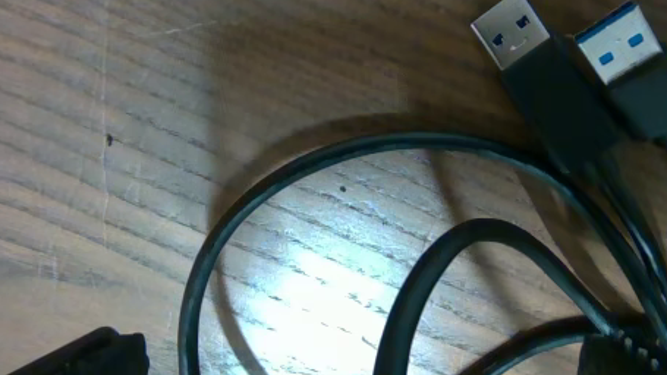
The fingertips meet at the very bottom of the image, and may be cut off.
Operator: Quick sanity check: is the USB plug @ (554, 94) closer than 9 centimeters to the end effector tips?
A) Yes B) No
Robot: A)
